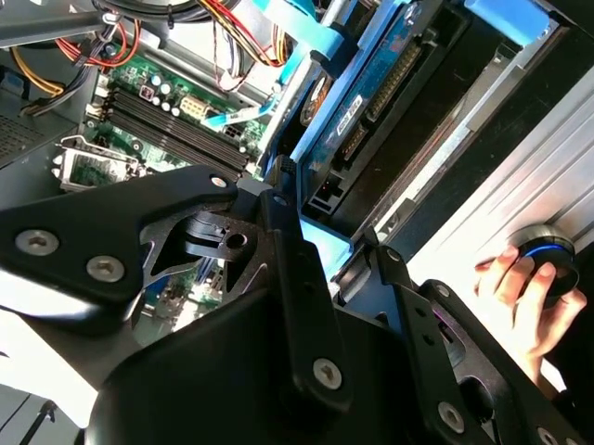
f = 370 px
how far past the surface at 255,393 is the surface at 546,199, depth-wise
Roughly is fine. 31 cm.
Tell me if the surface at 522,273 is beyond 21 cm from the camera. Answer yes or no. Yes.
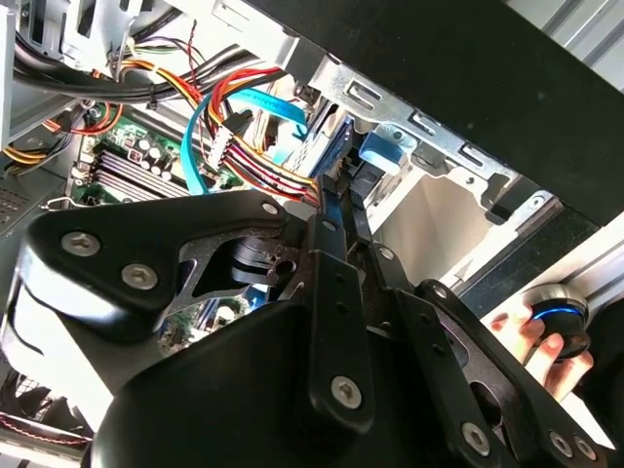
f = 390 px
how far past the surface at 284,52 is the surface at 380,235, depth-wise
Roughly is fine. 20 cm.
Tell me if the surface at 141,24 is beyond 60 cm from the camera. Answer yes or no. No.
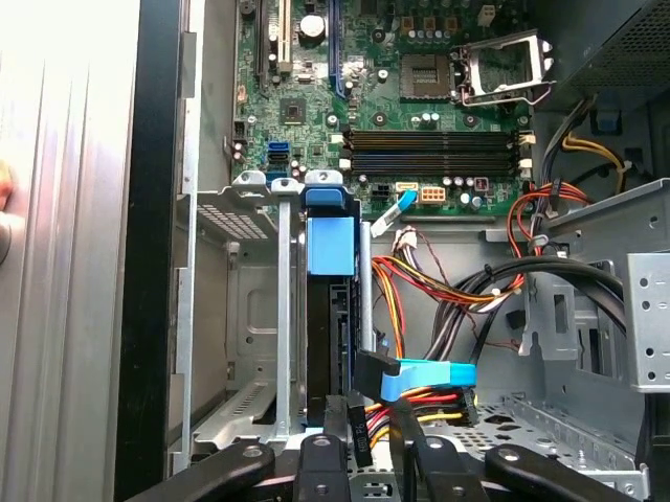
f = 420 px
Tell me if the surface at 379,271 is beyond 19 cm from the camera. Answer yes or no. Yes.
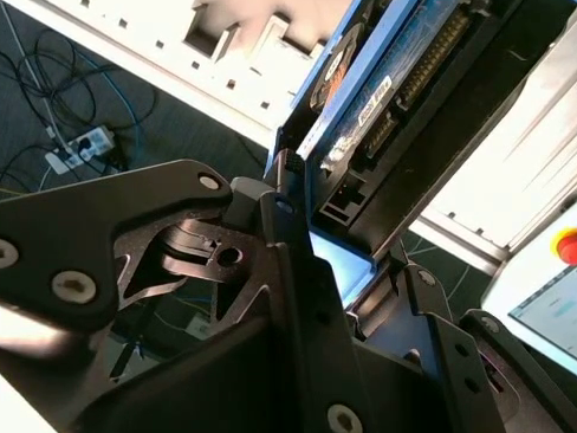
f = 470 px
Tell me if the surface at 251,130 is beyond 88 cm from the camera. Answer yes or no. No.
